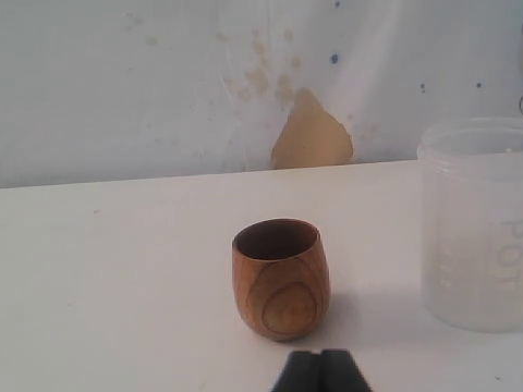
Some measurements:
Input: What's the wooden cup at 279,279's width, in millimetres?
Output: Approx. 69 millimetres.
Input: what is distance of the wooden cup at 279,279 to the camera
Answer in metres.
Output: Approx. 0.373 metres.
